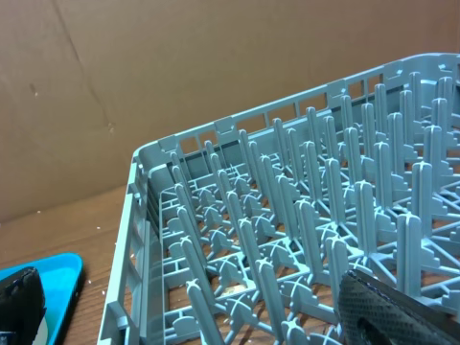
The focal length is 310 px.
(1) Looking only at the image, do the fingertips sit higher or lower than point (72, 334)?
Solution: higher
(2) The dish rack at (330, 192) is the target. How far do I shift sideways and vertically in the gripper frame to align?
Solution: 147mm right; 85mm down
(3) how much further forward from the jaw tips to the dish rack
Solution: 219mm
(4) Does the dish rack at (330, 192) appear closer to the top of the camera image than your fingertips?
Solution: yes
